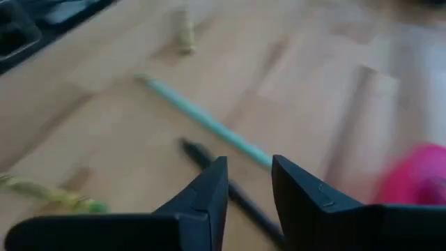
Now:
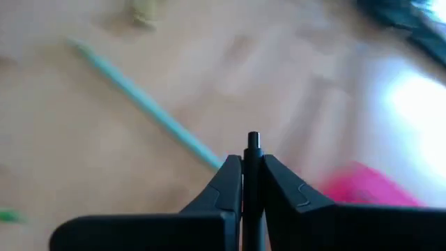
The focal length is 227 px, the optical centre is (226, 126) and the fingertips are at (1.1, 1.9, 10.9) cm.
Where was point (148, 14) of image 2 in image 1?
[191, 41]
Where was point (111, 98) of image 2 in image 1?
[168, 113]
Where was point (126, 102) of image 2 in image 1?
[180, 114]
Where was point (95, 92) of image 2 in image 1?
[155, 109]
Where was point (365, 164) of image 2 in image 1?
[433, 143]
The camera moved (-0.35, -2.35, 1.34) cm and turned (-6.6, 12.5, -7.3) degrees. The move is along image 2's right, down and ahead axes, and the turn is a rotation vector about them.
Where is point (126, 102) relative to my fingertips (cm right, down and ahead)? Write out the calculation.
In image 1: (180, 114)
Lens distortion: small
Corrected for the turn = (180, 114) rotated by (6.6, -12.5, 7.3) degrees = (128, 76)
Shift in y = 76 - 102 = -26 px
Pixels from centre = 76 - 126 = -50 px
Depth = (focal length * move down - pixels from centre * move ahead) / shift = (227 * (-2.35) - (-50) * 1.34) / (-26) = (-533.45 - (-67)) / (-26) = -466.45 / (-26) = 17.9 cm
Right of the camera = (x - centre x) * depth / focal length = (126 - 226) * 17.9 / 227 = -7.9 cm
Down from the camera = (y - centre y) * depth / focal length = (102 - 126) * 17.9 / 227 = -1.9 cm
Offset = (right, down, depth) - fingertips = (-7.9, -1.9, 17.9) - (1.1, 1.9, 10.9) = (-9.0, -3.8, 7.0) cm
Is that point where the fingertips would close? no
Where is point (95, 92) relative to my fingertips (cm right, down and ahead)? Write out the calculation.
In image 1: (155, 109)
Lens distortion: small
Corrected for the turn = (155, 109) rotated by (6.6, -12.5, 7.3) degrees = (99, 66)
Shift in y = 66 - 92 = -26 px
Pixels from centre = 66 - 126 = -60 px
Depth = (focal length * move down - pixels from centre * move ahead) / shift = (227 * (-2.35) - (-60) * 1.34) / (-26) = (-533.45 - (-80.4)) / (-26) = -453.05 / (-26) = 17.4 cm
Right of the camera = (x - centre x) * depth / focal length = (95 - 226) * 17.4 / 227 = -10.0 cm
Down from the camera = (y - centre y) * depth / focal length = (92 - 126) * 17.4 / 227 = -2.6 cm
Offset = (right, down, depth) - fingertips = (-10.0, -2.6, 17.4) - (1.1, 1.9, 10.9) = (-11.1, -4.5, 6.5) cm
Is that point where the fingertips would close? no
